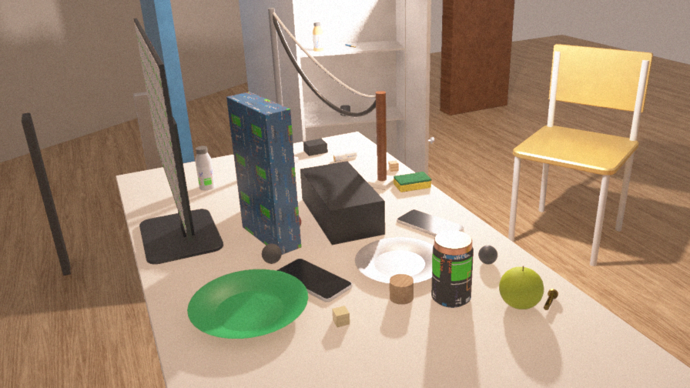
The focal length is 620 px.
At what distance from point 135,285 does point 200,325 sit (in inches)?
68.92

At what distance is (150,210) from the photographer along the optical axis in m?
1.597

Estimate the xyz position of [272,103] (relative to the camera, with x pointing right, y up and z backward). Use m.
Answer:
(-0.149, 0.188, -1.296)

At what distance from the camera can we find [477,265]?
1.297 m

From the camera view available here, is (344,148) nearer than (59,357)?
Yes

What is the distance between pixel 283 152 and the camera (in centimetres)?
128.1

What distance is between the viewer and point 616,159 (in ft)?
8.576

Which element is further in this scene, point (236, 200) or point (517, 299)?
point (236, 200)

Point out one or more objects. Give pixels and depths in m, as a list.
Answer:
- plate [395, 259]: 1.325 m
- block [340, 316]: 1.119 m
- ball [271, 253]: 1.310 m
- monitor [169, 228]: 1.482 m

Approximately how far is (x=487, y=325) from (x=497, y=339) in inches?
1.60

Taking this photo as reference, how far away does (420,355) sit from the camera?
104.8cm

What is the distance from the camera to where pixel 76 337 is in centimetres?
241.4

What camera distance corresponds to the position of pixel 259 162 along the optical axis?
4.295 ft

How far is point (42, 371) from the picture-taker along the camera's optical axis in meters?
2.243

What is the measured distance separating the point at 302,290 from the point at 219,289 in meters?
0.167

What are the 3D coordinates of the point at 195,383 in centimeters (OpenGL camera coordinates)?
(-24.2, -30.6, -100.8)

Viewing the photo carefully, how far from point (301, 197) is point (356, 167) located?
241mm

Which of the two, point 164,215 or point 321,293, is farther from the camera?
point 164,215
